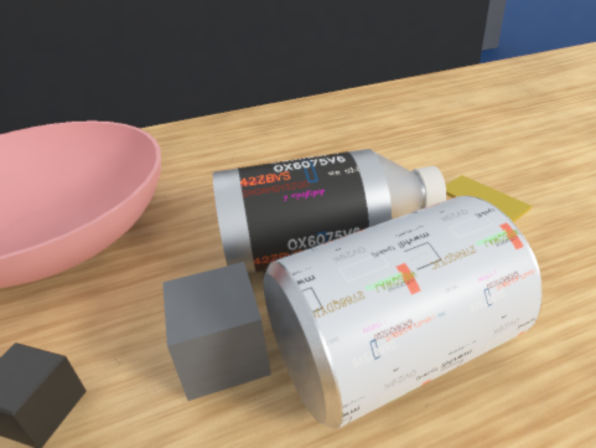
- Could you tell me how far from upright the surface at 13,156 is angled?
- Approx. 29°
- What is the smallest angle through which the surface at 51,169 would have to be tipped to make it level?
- Approx. 42°
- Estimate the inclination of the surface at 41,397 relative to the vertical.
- Approx. 0°
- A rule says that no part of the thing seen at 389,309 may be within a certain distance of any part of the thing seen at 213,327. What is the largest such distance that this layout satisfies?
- Approx. 0.005 meters
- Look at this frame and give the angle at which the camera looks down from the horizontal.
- Approx. 37°
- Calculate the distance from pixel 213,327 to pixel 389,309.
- Approx. 0.080 meters
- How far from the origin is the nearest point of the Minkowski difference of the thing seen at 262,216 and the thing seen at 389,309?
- Approx. 0.016 meters
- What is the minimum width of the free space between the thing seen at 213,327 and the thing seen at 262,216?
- Approx. 0.016 meters
